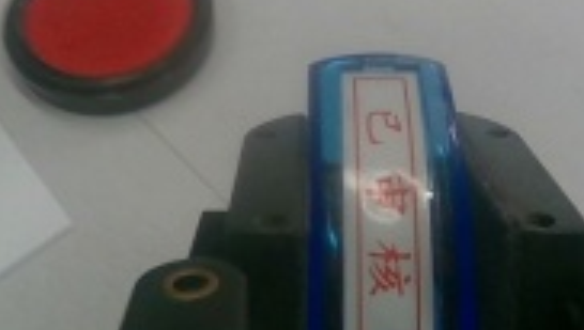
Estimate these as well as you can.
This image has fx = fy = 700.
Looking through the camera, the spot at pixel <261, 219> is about 3.1 inches away.
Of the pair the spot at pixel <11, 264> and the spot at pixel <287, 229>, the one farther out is the spot at pixel <11, 264>.
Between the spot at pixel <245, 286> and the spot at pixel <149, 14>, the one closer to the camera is the spot at pixel <245, 286>.
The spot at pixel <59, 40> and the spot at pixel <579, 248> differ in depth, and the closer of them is the spot at pixel <579, 248>.
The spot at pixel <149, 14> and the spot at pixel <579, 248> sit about 7.3 inches from each other.
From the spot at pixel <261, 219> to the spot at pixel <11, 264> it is 5.8 inches.
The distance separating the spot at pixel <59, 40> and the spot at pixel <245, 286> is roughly 7.0 inches.
